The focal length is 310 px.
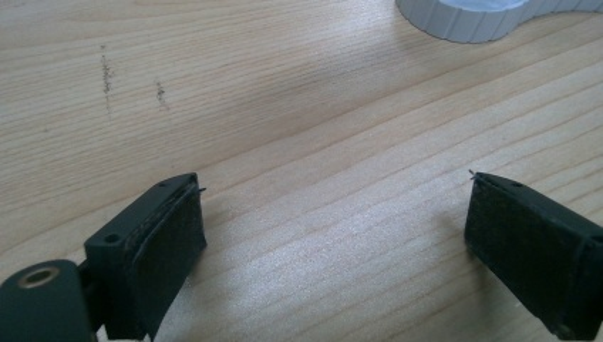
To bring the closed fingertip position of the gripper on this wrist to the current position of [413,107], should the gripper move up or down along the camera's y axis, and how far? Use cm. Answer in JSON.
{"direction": "up", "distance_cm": 3.3}

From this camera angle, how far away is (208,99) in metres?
0.125

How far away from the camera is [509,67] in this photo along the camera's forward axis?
132 millimetres

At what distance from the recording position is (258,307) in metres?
0.090

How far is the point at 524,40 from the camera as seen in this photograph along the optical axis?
0.140m

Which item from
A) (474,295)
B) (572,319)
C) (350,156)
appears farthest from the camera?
(350,156)

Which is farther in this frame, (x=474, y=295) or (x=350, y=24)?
(x=350, y=24)

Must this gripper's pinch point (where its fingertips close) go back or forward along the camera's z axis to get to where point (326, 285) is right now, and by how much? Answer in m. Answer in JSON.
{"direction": "back", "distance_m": 0.021}

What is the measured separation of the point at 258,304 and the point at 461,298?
0.196 feet

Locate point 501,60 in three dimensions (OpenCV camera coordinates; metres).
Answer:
(0.088, -0.049, 0.134)

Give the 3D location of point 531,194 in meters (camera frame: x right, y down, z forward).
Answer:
(0.055, 0.006, 0.073)

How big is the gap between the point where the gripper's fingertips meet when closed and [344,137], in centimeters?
2.1

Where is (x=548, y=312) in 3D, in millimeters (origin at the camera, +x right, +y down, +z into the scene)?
(52, 30, 65)

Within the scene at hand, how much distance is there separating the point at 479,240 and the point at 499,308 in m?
0.025

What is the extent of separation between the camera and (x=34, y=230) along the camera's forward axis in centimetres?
10.1

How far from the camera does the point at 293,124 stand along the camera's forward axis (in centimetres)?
11.9

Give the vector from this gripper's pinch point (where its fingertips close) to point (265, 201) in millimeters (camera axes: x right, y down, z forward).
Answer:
(-22, 3, -9)

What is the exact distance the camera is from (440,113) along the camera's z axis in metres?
0.121

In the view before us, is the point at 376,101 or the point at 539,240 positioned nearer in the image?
the point at 539,240

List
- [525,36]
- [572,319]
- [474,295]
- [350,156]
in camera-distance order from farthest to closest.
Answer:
[525,36]
[350,156]
[474,295]
[572,319]

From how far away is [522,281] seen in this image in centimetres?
7.1

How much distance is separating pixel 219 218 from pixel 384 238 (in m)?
0.054

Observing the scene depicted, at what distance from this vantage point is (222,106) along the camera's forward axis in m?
0.123

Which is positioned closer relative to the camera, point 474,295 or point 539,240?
point 539,240

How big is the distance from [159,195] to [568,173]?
0.440ft

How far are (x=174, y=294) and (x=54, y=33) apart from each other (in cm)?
14.4

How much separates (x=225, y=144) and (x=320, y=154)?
0.117 feet
